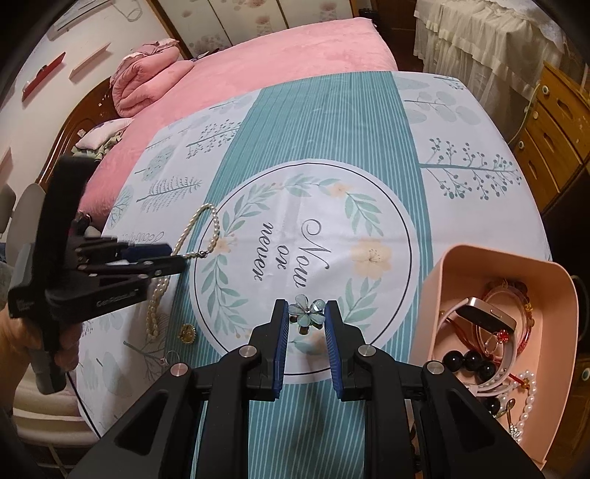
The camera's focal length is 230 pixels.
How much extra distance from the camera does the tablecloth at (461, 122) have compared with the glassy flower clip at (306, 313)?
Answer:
72 millimetres.
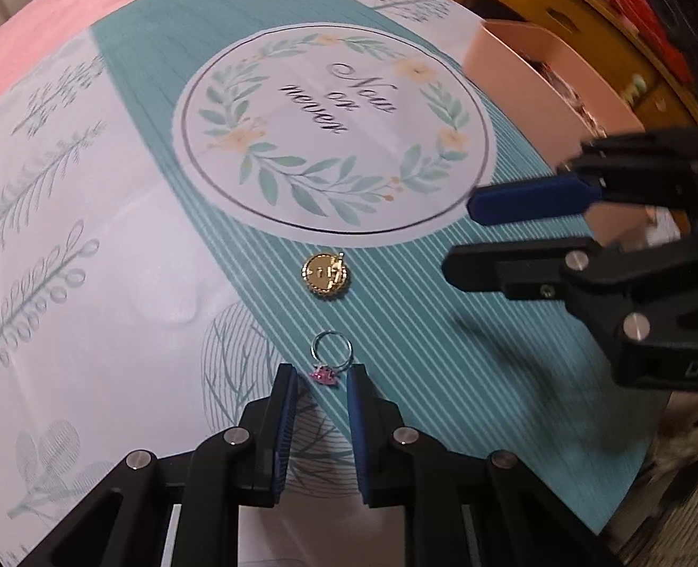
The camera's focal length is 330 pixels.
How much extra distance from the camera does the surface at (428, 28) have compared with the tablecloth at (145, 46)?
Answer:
42 millimetres.
